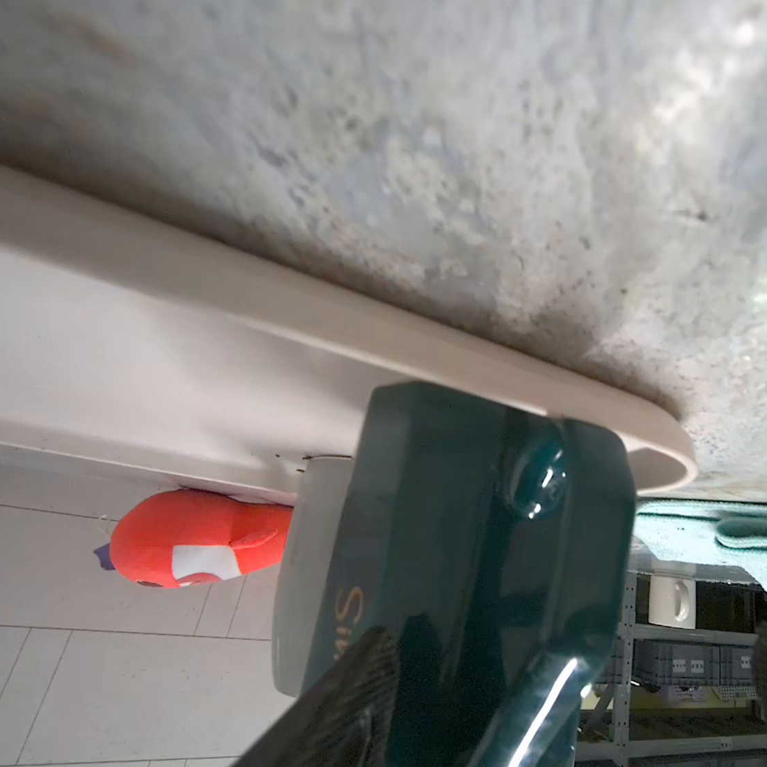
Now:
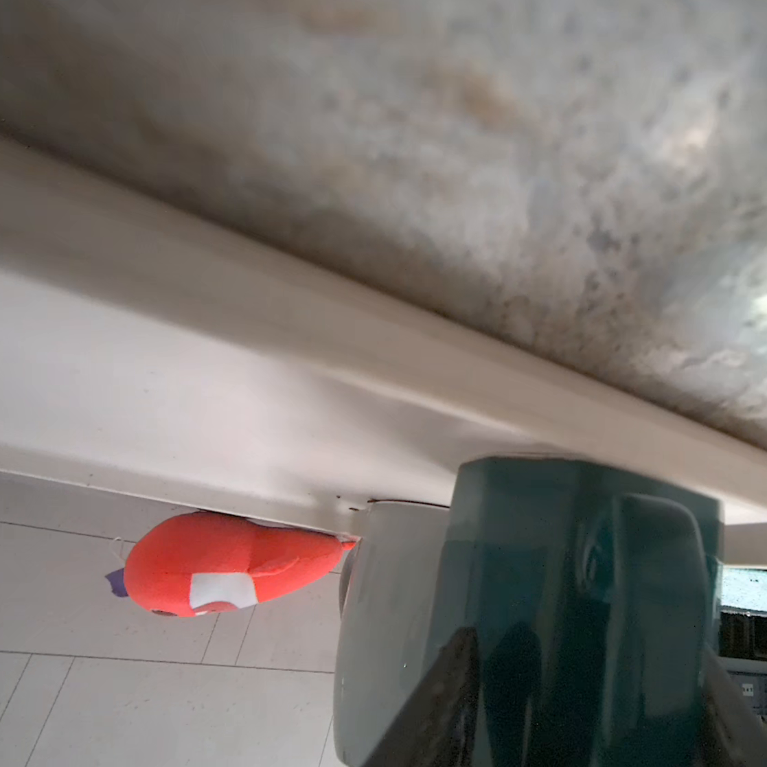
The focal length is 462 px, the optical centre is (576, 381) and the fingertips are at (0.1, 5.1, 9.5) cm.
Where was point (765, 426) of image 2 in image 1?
[542, 340]
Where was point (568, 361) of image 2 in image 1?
[341, 280]
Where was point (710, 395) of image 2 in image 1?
[475, 309]
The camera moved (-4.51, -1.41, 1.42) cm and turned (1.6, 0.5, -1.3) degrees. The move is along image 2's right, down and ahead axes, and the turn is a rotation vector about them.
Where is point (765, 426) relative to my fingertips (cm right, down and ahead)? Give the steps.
In image 1: (542, 340)
Lens distortion: small
Corrected for the turn = (542, 340) rotated by (-1.6, -0.5, 1.3) degrees = (539, 352)
Shift in x = 539 - 765 = -226 px
Pixels from centre = 539 - 576 = -37 px
Depth = (focal length * move right - pixels from centre * move ahead) / shift = (462 * (-4.51) - (-37) * 1.42) / (-226) = (-2083.62 - (-52.54)) / (-226) = -2031.08 / (-226) = 9.0 cm
Right of the camera = (x - centre x) * depth / focal length = (765 - 576) * 9.0 / 462 = 3.7 cm
Down from the camera = (y - centre y) * depth / focal length = (426 - 381) * 9.0 / 462 = 0.9 cm
Offset = (right, down, depth) - fingertips = (3.7, 0.9, 9.0) - (0.1, 5.1, 9.5) = (3.6, -4.2, -0.5) cm
Between the fingers? no
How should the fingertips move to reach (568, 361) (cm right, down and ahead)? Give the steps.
In image 1: (341, 280)
Lens distortion: small
Corrected for the turn = (341, 280) rotated by (-1.6, -0.5, 1.3) degrees = (340, 288)
Shift in x = 340 - 568 = -228 px
Pixels from centre = 340 - 576 = -236 px
Depth = (focal length * move right - pixels from centre * move ahead) / shift = (462 * (-4.51) - (-236) * 1.42) / (-228) = (-2083.62 - (-335.12)) / (-228) = -1748.5 / (-228) = 7.7 cm
Right of the camera = (x - centre x) * depth / focal length = (568 - 576) * 7.7 / 462 = -0.1 cm
Down from the camera = (y - centre y) * depth / focal length = (361 - 381) * 7.7 / 462 = -0.3 cm
Offset = (right, down, depth) - fingertips = (-0.1, -0.3, 7.7) - (0.1, 5.1, 9.5) = (-0.2, -5.4, -1.8) cm
Between the fingers? no
